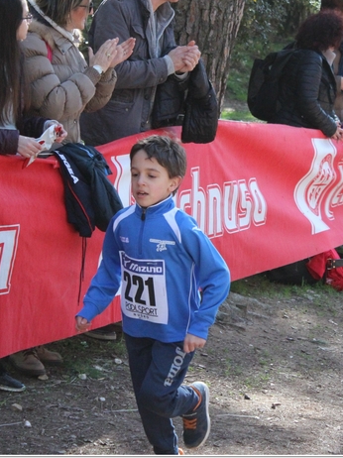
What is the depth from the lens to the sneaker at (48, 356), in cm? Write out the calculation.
Edges: (35, 348), (63, 362)
Real size across the line of sight: about 18.4 cm
Size in the image = sqrt((63 - 35)^2 + (362 - 348)^2) = 31 px
Focal length: about 860 px
Depth = focal length * real size / size in the image = 860 * 18.4 / 31 = 510.5 cm
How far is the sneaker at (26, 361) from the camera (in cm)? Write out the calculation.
Edges: (9, 363), (43, 363)
Real size across the line of sight: about 19.5 cm
Size in the image = 43 - 9 = 34 px
Depth = focal length * real size / size in the image = 860 * 19.5 / 34 = 493.2 cm
